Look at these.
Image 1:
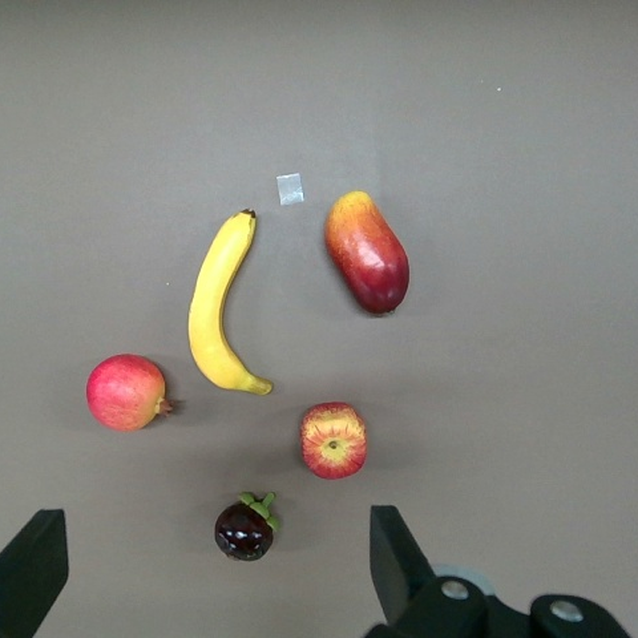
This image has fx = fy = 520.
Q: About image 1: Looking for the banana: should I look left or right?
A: Left.
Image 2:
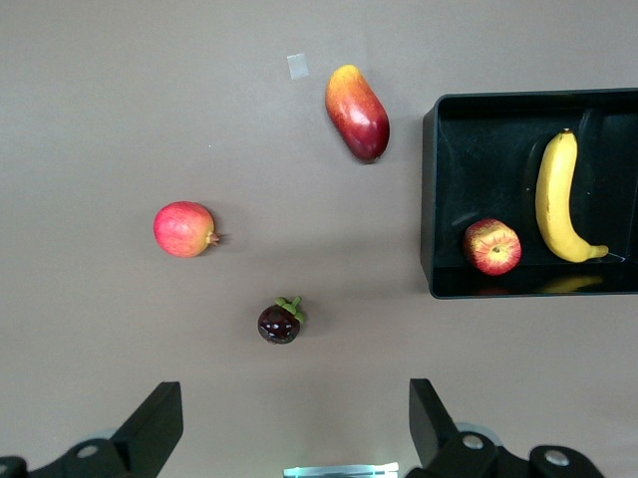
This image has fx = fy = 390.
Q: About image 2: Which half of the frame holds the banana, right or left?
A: Right.
